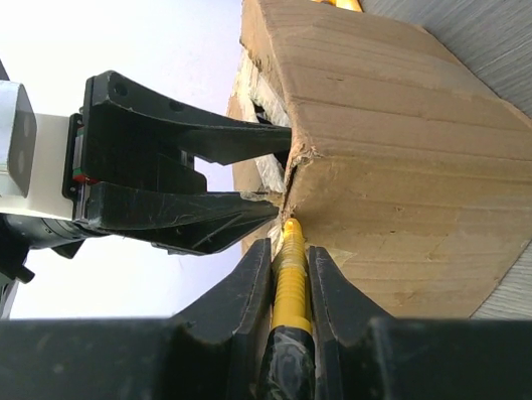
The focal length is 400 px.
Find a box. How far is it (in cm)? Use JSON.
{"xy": [427, 169], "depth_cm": 18.7}
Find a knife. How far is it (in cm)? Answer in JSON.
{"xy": [292, 271], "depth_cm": 11.8}
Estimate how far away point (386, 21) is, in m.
0.347
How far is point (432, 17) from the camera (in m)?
0.375
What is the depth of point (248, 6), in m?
0.292
